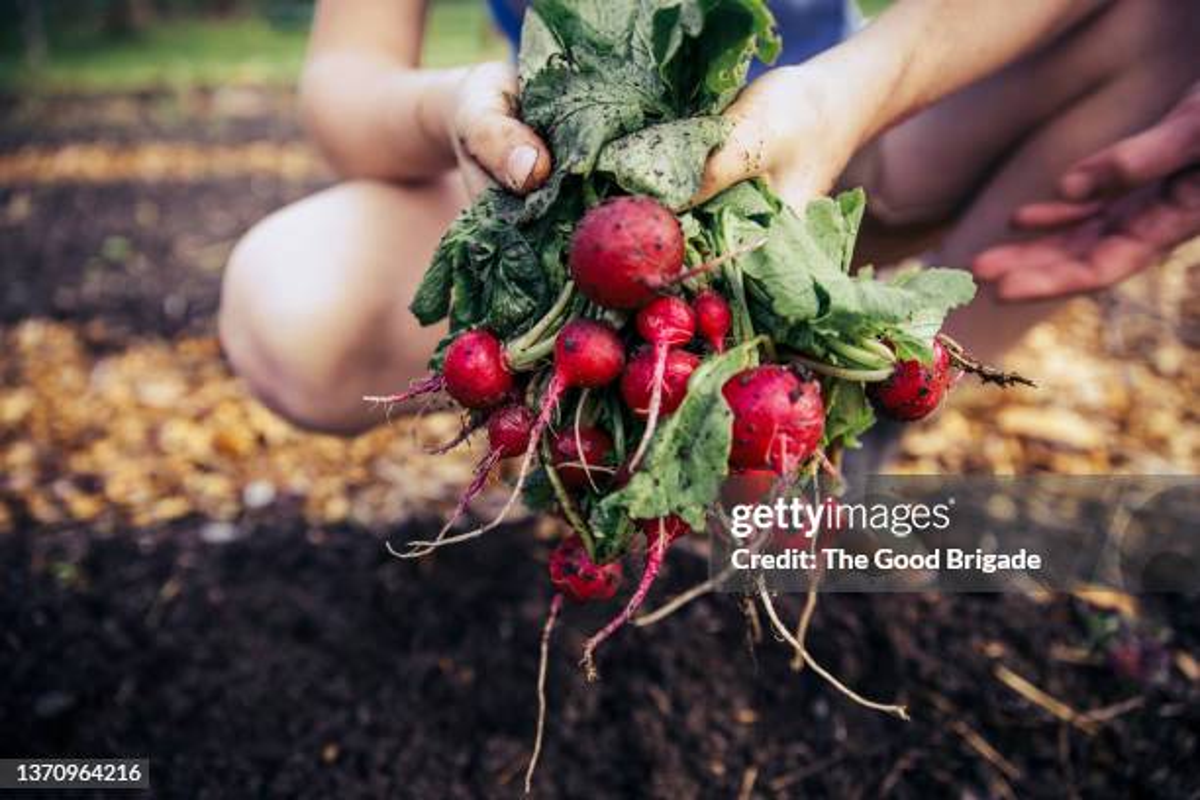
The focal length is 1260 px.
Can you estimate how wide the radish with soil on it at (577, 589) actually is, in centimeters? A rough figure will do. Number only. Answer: 2
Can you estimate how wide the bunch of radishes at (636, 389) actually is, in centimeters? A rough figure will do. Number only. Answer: 18
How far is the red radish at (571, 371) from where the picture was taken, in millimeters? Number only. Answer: 403
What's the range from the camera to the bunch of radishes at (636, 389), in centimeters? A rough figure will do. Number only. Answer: 41
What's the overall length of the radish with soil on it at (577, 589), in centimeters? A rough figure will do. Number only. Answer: 9
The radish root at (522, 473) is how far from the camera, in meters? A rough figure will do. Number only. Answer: 0.41
